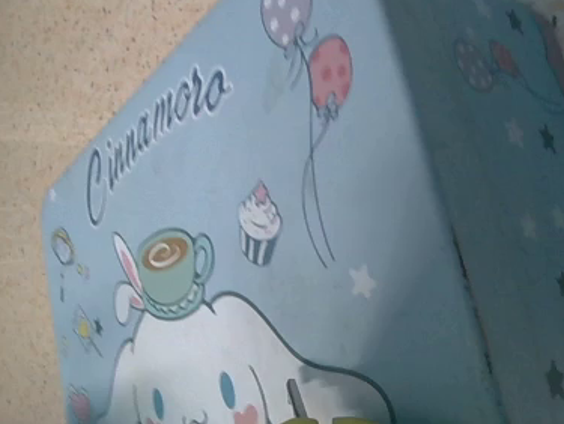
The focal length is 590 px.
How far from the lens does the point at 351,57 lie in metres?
0.10

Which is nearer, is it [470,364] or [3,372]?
[470,364]

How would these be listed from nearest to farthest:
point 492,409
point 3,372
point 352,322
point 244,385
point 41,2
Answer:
point 492,409, point 352,322, point 244,385, point 41,2, point 3,372

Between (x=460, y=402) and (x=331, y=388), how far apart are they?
0.091ft

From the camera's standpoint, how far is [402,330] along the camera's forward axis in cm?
9.4

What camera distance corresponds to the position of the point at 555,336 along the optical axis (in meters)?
0.10

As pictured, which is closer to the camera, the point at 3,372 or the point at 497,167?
the point at 497,167

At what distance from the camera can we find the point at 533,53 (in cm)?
13.7

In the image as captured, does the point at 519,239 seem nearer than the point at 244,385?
Yes

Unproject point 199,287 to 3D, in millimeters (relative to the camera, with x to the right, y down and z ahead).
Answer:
(-19, 18, 141)

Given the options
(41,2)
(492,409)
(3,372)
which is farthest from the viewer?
(3,372)

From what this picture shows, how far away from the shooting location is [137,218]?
0.546ft

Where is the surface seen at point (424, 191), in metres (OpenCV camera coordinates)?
(0.023, -0.003, 0.092)

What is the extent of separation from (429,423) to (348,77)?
60 mm

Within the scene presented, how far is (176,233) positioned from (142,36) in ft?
0.69

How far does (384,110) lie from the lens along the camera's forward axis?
9.8 cm

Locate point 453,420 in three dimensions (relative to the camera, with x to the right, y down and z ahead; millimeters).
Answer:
(26, 32, 86)

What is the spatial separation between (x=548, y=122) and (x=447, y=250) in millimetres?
60

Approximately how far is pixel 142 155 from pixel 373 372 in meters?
0.10

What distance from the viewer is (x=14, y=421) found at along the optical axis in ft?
1.73

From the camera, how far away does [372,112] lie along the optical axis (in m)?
0.10

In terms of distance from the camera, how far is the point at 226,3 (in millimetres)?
134

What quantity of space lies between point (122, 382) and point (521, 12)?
14.8 centimetres
